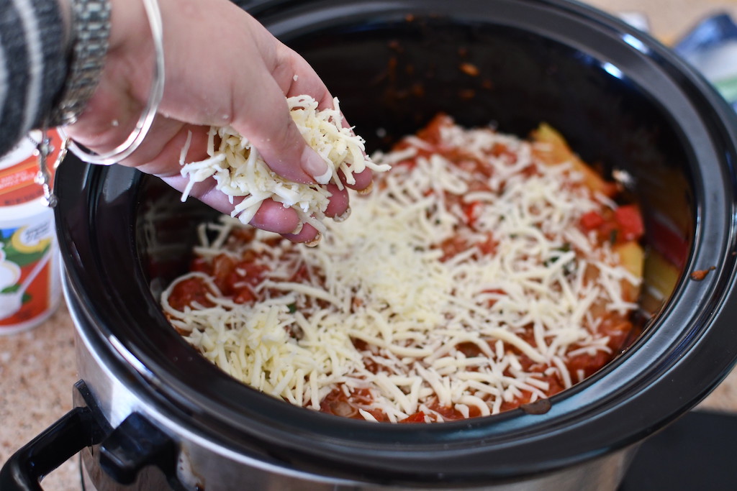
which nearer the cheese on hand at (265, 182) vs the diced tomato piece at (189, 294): the cheese on hand
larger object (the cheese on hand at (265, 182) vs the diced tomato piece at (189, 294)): the cheese on hand
